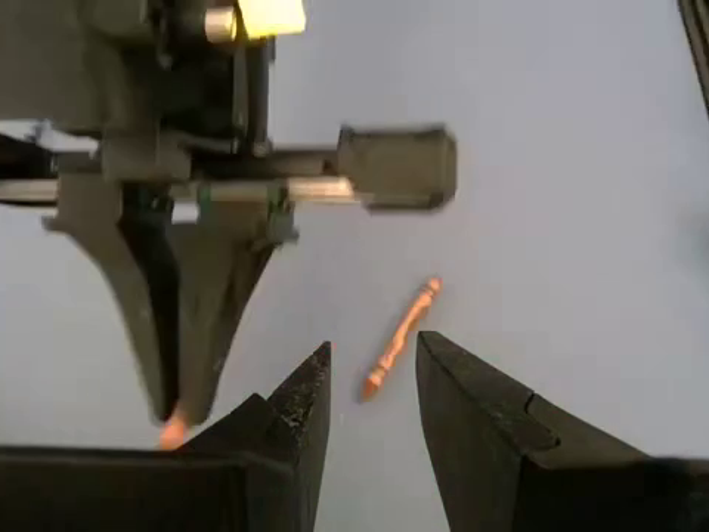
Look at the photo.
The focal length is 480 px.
Which has the larger depth value, the spot at pixel (531, 426) or the loose crayon @ (399, 340)? Answer: The farther one is the loose crayon @ (399, 340).
When you look at this picture and think about how far things are from the camera, which would you say is nearer, the spot at pixel (621, 266) or the spot at pixel (502, 30)? Answer: The spot at pixel (621, 266).
Give me the depth of the spot at pixel (535, 316). No need to be exact. Answer: It's about 30cm away.
quick q: the spot at pixel (152, 435) under 40cm from the cam? Reply YES or NO. Answer: YES.
Nearer to camera: the spot at pixel (553, 272), or the spot at pixel (50, 426)? Answer: The spot at pixel (50, 426) is closest.
What's the straight distance from the spot at pixel (502, 30) over to the loose crayon @ (399, 340)? No need to be exact. Answer: Roughly 31cm.
Q: distance between the spot at pixel (553, 272) and the spot at pixel (50, 426)? No need to be exact. Answer: My estimate is 32cm.
